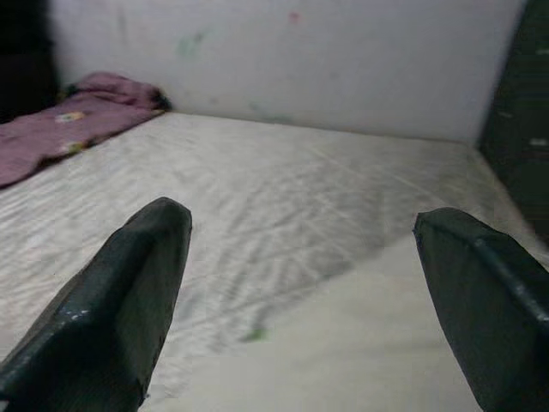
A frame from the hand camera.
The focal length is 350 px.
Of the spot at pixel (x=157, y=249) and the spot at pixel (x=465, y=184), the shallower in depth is the spot at pixel (x=157, y=249).
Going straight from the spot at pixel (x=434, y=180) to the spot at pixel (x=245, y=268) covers 62 centimetres.
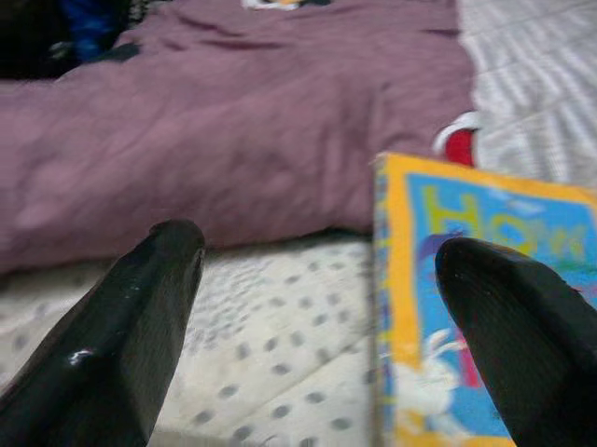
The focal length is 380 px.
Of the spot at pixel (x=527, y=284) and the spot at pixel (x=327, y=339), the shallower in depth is the spot at pixel (x=527, y=284).
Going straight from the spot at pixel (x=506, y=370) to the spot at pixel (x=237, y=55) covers 41 centimetres.
